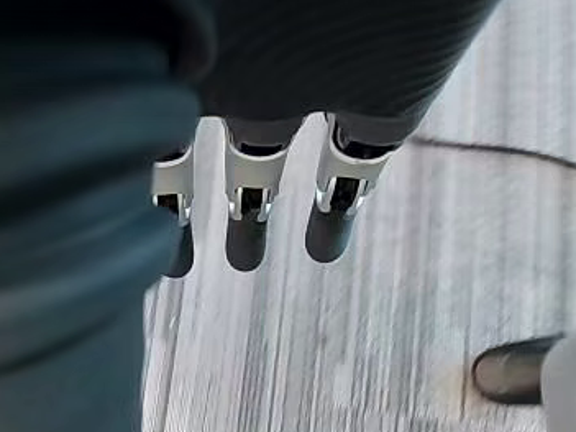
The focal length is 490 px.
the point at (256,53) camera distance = 81 millimeters.
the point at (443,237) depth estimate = 590 millimeters.
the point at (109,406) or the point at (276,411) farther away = The point at (276,411).
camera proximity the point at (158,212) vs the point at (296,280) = The point at (158,212).
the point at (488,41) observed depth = 654 millimeters.
